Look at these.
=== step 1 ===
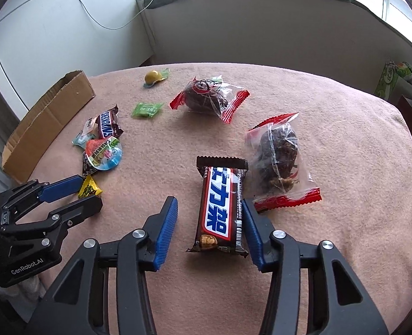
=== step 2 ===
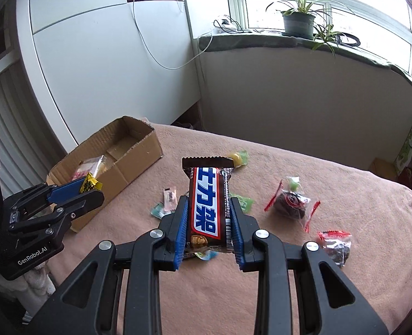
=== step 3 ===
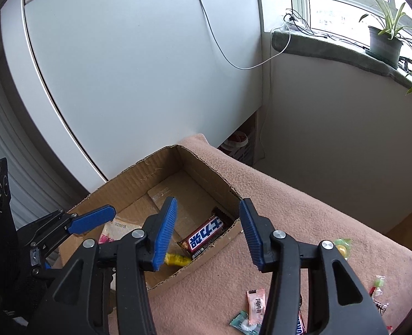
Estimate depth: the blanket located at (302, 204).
roughly 22.9 cm

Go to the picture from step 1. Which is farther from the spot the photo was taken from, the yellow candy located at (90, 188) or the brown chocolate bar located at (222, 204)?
the yellow candy

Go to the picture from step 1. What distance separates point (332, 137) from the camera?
roughly 14.4 cm

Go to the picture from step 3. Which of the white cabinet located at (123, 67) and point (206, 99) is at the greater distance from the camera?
point (206, 99)

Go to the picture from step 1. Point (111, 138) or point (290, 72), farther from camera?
point (290, 72)

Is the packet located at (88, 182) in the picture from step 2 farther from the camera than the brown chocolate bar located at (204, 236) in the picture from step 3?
no

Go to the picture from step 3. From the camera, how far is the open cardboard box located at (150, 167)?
roughly 27.2 cm

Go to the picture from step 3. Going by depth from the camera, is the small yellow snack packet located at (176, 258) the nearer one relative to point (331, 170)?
yes

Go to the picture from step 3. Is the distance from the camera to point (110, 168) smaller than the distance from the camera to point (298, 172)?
yes

